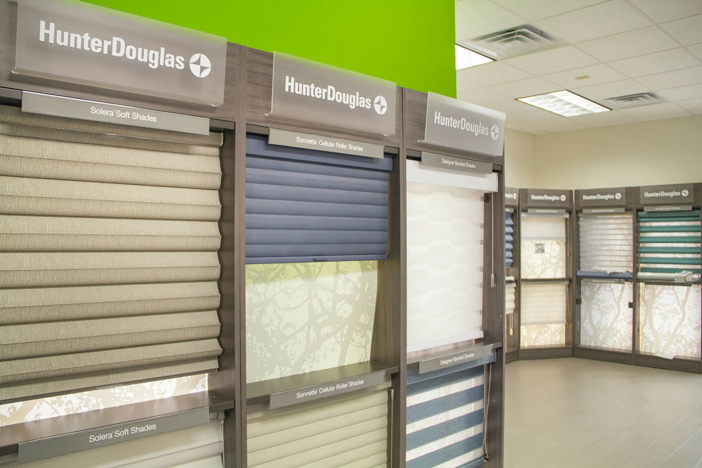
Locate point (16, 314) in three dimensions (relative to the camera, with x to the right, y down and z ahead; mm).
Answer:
(-1042, 252, 1562)

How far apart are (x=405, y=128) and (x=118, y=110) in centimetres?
139

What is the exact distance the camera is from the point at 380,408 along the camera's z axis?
2492 mm

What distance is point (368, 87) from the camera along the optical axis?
2.29 m

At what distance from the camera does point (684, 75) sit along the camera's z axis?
592cm

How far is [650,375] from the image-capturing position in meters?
6.62

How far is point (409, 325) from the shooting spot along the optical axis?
108 inches

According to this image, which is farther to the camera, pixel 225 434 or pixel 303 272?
pixel 303 272

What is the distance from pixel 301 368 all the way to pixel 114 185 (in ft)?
3.86

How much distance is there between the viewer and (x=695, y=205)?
676 cm

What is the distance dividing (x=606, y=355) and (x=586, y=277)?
1.17m

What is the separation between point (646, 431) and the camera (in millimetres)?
4621

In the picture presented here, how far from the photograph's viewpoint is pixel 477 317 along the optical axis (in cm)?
319

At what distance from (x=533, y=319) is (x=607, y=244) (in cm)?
158

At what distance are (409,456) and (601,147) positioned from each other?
7.82m

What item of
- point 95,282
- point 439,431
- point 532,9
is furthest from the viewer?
point 532,9

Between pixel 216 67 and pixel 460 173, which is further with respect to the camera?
pixel 460 173

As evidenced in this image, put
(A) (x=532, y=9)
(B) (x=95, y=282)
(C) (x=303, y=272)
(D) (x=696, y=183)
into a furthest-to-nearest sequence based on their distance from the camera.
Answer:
(D) (x=696, y=183)
(A) (x=532, y=9)
(C) (x=303, y=272)
(B) (x=95, y=282)

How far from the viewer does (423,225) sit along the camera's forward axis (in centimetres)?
282

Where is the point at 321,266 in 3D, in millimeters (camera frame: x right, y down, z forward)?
(-143, 160, 2451)

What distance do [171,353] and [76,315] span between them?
36cm

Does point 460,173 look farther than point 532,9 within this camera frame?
No

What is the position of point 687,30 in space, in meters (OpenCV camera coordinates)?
(3.11, -1.88, 4.64)
